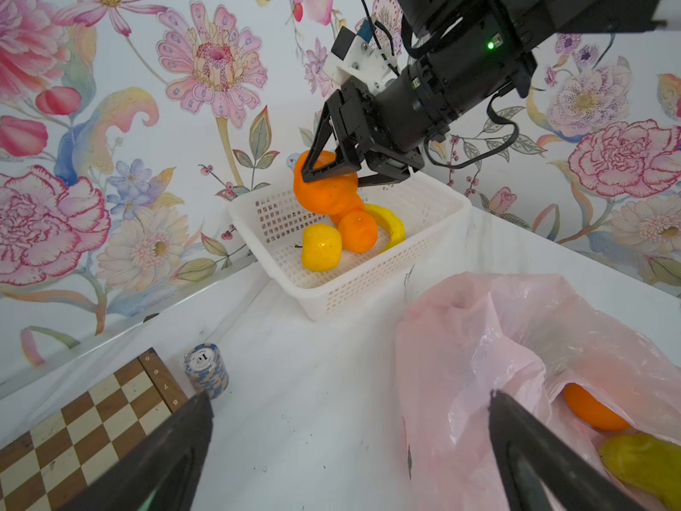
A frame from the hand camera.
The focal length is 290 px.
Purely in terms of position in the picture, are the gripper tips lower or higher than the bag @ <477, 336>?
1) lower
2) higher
1
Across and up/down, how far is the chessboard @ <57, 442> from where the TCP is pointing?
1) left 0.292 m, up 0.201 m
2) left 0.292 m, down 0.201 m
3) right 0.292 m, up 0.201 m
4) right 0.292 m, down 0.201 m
2
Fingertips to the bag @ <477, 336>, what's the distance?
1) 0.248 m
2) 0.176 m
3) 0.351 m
2
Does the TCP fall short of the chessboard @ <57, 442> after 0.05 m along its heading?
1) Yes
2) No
1
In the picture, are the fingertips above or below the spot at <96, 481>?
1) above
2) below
1
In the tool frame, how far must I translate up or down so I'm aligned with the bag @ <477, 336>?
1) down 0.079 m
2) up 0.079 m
1
